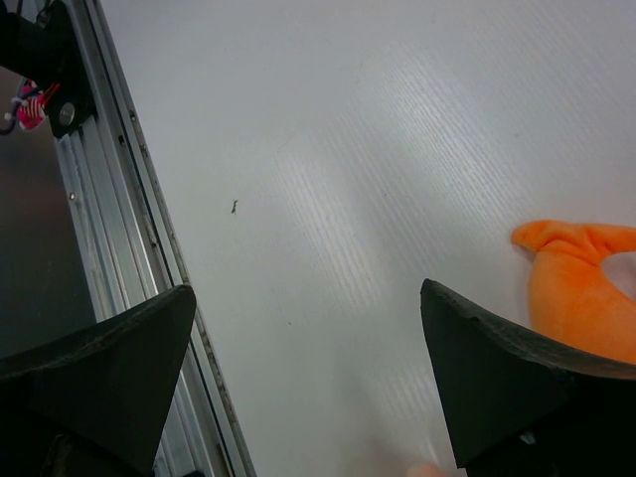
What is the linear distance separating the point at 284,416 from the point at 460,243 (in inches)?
7.18

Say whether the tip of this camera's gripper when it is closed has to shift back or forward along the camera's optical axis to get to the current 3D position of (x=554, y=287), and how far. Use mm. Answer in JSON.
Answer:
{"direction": "forward", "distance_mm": 52}

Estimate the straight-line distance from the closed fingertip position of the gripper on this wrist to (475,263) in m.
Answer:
0.148

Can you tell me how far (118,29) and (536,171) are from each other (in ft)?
1.581

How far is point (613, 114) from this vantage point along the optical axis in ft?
0.755

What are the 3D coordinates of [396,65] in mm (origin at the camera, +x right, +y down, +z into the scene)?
(58, -134, 296)

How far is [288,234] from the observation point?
1.044 ft

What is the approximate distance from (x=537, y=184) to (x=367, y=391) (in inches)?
6.92

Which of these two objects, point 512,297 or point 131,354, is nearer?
point 131,354

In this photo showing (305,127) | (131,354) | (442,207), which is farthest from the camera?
(305,127)

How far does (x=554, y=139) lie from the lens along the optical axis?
24.2 centimetres

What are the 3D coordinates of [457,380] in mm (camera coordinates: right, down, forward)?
(39, 39, 109)

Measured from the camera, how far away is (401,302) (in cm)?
27.0

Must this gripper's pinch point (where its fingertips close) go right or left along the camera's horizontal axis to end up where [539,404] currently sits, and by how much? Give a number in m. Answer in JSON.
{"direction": "right", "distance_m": 0.044}

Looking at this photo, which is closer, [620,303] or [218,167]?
[620,303]

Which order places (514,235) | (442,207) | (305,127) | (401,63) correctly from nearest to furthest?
(514,235) < (442,207) < (401,63) < (305,127)

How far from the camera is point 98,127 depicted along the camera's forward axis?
0.452 m

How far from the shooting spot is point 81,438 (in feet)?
0.262

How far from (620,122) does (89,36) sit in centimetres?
56.2

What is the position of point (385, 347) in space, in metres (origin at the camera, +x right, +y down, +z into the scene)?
(0.045, 0.073, 0.271)

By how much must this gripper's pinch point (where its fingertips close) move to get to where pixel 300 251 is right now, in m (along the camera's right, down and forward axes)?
(-0.010, -0.011, 0.162)

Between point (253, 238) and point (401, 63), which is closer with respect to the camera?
point (401, 63)

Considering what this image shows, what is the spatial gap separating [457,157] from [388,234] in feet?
0.230

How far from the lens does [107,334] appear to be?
9.4 cm

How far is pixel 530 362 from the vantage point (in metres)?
0.073

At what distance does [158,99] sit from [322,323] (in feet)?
0.974

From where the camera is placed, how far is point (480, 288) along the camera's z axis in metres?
0.249
